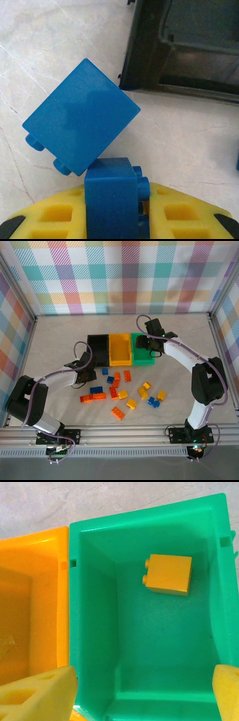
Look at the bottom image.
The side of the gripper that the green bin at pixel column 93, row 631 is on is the left.
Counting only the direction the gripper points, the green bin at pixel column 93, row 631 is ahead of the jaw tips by 6.9 centimeters.
